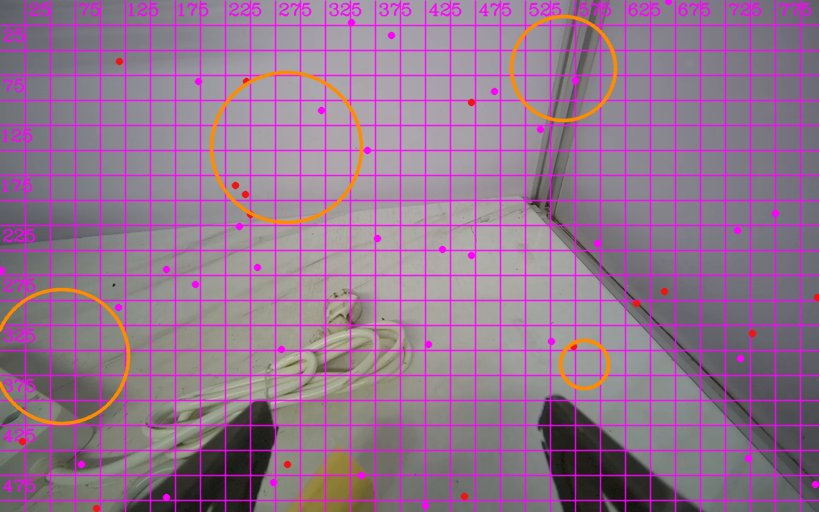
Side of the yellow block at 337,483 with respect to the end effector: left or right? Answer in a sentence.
Relative to the gripper, the yellow block at 337,483 is on the left.
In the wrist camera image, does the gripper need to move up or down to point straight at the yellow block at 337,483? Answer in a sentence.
To line up on the yellow block at 337,483, the camera view shows the gripper should go down.
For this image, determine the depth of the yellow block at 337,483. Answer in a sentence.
From the lens, the yellow block at 337,483 is about 5.6 inches away.
